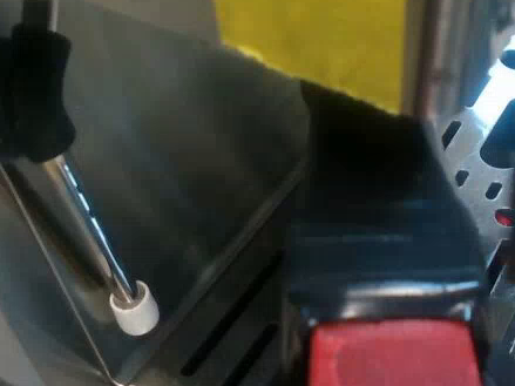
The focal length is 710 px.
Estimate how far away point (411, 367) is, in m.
0.080
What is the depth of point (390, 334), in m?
0.083
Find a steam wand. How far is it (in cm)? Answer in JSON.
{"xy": [89, 232], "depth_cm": 19.7}
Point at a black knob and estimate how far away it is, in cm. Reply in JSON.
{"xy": [19, 92], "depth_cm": 14.6}
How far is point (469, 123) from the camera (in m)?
0.346
